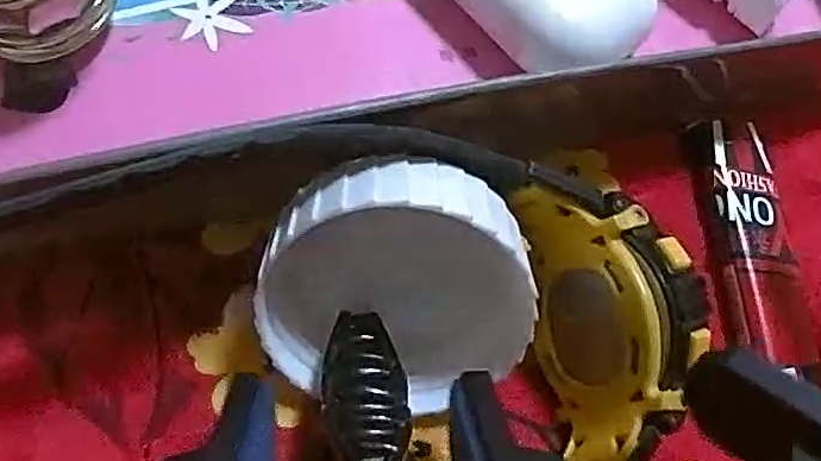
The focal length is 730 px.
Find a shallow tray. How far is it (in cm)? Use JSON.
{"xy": [185, 155], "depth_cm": 11.8}
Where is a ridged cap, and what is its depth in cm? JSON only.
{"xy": [399, 267], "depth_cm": 12.3}
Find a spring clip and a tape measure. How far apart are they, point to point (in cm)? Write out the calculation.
Spring clip: pixel (369, 410), depth ≈ 12.2 cm
Tape measure: pixel (613, 315), depth ≈ 13.0 cm
Offset across the image ≈ 4.8 cm
Depth offset = 13.0 - 12.2 = 0.8 cm
Total distance = √(offset across the image² + depth offset²) = √(4.8² + 0.8²) = 4.9 cm
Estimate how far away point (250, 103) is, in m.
0.157
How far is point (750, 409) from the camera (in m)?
0.096
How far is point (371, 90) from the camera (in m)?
0.161
